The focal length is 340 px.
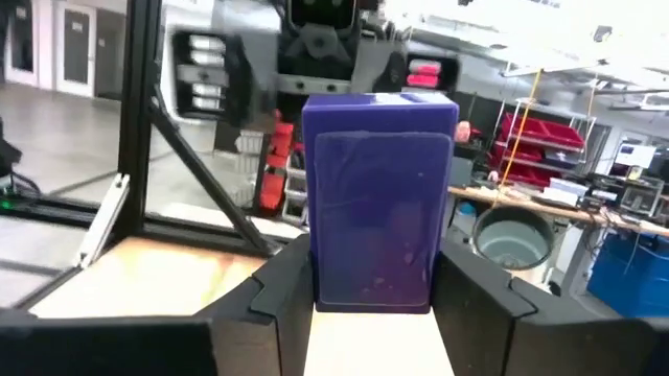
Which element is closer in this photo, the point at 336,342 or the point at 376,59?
the point at 376,59

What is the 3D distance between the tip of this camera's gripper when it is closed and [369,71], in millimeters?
124

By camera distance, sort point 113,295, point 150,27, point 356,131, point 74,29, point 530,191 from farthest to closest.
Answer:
point 74,29
point 530,191
point 150,27
point 113,295
point 356,131

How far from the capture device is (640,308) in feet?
8.06

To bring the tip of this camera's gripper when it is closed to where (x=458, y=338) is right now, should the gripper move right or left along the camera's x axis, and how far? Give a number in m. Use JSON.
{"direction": "right", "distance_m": 0.018}

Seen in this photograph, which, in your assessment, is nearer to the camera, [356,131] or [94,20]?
[356,131]

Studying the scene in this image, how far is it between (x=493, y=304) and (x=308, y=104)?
5.6cm

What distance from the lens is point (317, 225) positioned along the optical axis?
8.6cm

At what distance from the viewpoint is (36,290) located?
39.6 centimetres

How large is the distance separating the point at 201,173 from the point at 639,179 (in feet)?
18.35

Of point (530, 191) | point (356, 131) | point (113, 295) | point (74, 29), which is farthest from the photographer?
point (74, 29)

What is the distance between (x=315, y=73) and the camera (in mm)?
214

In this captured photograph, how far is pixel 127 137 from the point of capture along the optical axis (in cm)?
52.0

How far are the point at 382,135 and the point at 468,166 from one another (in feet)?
7.14

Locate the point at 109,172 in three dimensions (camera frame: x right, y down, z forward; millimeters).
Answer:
(-2070, -151, 3054)

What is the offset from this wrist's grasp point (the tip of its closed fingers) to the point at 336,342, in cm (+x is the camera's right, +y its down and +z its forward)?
(-1.1, 17.4, 31.5)

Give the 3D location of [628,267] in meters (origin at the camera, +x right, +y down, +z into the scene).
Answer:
(2.200, 0.591, 2.511)

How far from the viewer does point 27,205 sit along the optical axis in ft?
1.84

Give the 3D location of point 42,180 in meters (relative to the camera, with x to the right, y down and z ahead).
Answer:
(-2.307, -0.073, 2.622)

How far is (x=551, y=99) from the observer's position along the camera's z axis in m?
4.69

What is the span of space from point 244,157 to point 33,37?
136.15 inches

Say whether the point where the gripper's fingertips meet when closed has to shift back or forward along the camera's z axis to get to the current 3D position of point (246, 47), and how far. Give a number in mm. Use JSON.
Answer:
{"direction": "forward", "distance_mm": 83}

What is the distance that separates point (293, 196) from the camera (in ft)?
7.42

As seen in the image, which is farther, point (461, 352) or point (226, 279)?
point (226, 279)

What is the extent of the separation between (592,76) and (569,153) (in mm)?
1222

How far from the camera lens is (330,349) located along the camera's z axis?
411 millimetres

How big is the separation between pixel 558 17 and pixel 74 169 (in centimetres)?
545.0
